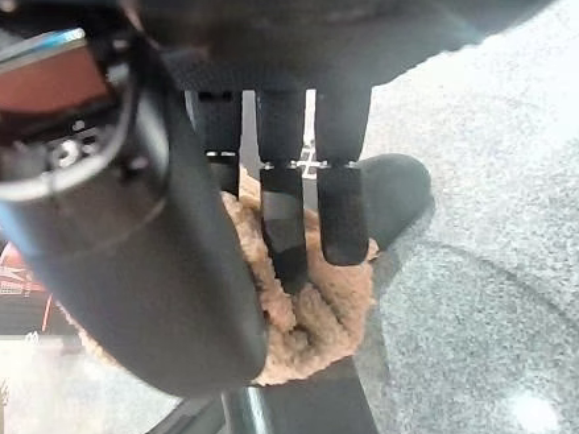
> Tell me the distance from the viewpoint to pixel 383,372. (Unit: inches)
19.3 inches
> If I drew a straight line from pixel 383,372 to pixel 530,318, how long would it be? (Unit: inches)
6.5 inches
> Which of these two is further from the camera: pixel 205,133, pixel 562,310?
Pixel 562,310
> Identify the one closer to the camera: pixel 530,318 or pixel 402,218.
Pixel 530,318
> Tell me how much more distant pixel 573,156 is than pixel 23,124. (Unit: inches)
15.1 inches
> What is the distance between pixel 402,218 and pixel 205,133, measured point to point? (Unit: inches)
16.0 inches
